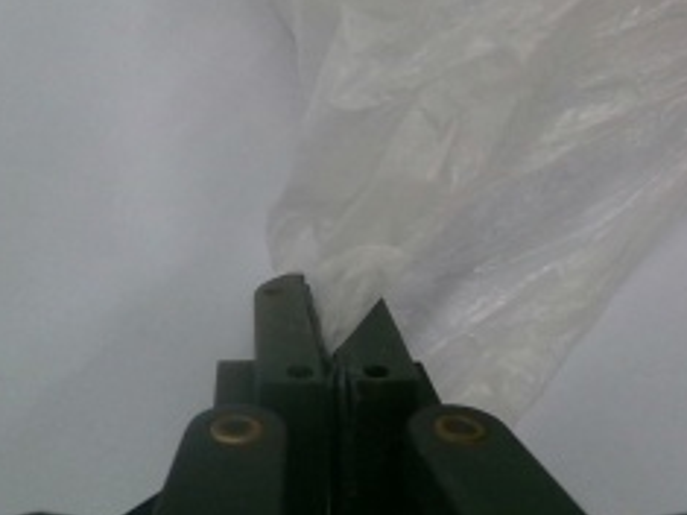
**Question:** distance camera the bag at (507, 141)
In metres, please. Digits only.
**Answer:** 0.134

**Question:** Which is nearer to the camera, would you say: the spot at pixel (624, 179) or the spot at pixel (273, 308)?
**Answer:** spot at pixel (273, 308)

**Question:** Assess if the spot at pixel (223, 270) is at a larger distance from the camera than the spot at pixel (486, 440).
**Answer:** yes

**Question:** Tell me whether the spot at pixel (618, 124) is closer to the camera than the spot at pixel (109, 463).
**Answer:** no

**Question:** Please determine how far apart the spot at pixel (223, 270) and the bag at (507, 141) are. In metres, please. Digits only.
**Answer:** 0.062

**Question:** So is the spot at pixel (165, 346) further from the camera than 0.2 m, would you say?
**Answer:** no

